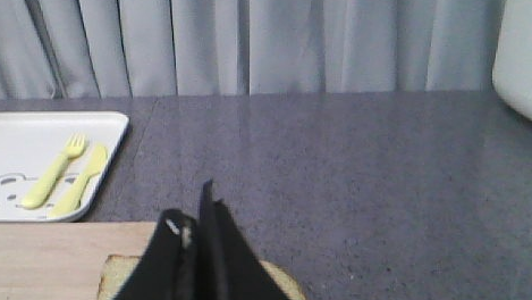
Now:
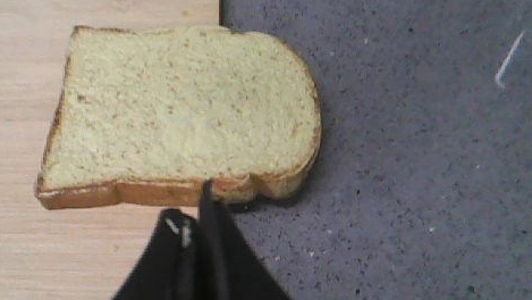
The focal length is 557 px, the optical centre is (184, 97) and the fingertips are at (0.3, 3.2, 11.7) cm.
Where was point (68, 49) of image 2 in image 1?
[103, 271]
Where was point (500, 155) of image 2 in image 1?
out of view
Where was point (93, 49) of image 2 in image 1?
[123, 271]
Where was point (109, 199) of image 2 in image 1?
out of view
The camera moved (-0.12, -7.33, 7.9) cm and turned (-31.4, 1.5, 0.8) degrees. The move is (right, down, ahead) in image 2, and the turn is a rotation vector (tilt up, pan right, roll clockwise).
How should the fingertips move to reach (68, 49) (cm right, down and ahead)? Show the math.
In image 1: (103, 271)
Lens distortion: small
Without the rotation = (103, 271) rotated by (31.4, -1.5, -0.8) degrees = (89, -41)
Shift in y = -41 - 49 = -90 px
Pixels from centre = -41 - 97 = -138 px
Depth = (focal length · move down - pixels from centre · move ahead) / shift = (557 · (-7.33) - (-138) · 7.9) / (-90) = (-4082.81 - (-1090.2)) / (-90) = -2992.61 / (-90) = 33.3 cm
Right of the camera = (x - centre x) · depth / focal length = (68 - 184) · 33.3 / 557 = -6.9 cm
Down from the camera = (y - centre y) · depth / focal length = (49 - 97) · 33.3 / 557 = -2.9 cm
Offset = (right, down, depth) - fingertips = (-6.9, -2.9, 33.3) - (0.3, 3.2, 11.7) = (-7.2, -6.1, 21.6) cm
Would the fingertips close on that exact spot? no
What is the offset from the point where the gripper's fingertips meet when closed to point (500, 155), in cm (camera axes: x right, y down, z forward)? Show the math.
In image 1: out of view, so can't triangulate
Depth ≈ 30.8 cm
Right of the camera ≈ 17.3 cm
Down from the camera ≈ 3.2 cm
Offset = (right, down, depth) - fingertips = (17.3, 3.2, 30.8) - (0.3, 3.2, 11.7) = (17.0, 0.0, 19.1) cm
Would the fingertips close on that exact spot? no
